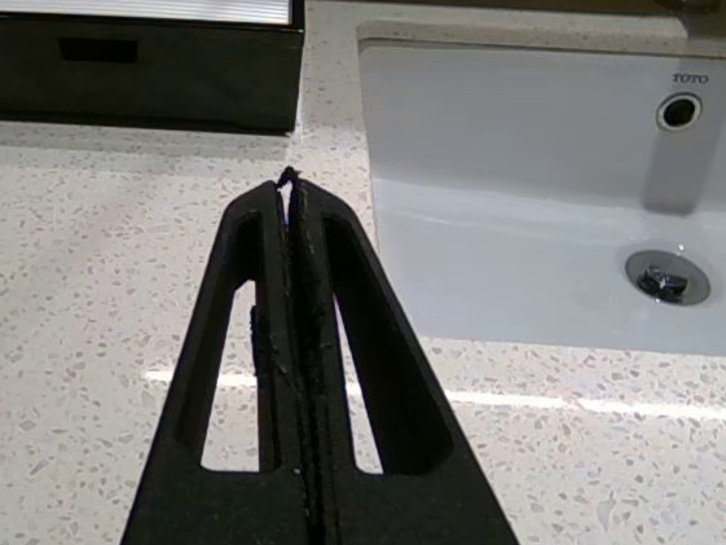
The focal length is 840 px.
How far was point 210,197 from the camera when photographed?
0.421 metres

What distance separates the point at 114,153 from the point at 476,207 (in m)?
0.315

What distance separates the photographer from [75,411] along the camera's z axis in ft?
1.032

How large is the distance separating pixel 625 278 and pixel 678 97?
135mm

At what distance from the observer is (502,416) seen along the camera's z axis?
343mm

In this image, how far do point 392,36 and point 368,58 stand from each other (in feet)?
0.073

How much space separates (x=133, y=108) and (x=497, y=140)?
0.300 meters

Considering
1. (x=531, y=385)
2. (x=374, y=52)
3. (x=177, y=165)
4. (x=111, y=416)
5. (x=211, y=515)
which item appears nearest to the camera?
(x=211, y=515)

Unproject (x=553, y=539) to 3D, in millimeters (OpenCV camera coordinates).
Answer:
(63, 91, 305)

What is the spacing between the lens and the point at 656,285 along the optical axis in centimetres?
64.4

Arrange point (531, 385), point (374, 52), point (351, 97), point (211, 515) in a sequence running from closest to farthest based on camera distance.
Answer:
point (211, 515)
point (531, 385)
point (351, 97)
point (374, 52)

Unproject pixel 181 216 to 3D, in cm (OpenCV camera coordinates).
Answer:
(-8.9, -2.8, 40.6)

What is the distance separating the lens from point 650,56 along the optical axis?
0.622 meters

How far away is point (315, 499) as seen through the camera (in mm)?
82

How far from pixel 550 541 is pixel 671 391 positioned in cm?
9.5

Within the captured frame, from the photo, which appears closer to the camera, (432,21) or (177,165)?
(177,165)

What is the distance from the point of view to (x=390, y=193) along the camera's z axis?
2.136 ft

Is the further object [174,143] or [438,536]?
[174,143]

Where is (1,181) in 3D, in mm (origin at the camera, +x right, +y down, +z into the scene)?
(-185, -47, 409)

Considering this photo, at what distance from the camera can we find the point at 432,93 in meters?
0.622

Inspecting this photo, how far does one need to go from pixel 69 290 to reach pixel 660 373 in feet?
0.828

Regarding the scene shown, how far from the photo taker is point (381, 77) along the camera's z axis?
610 mm

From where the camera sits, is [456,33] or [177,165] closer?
[177,165]
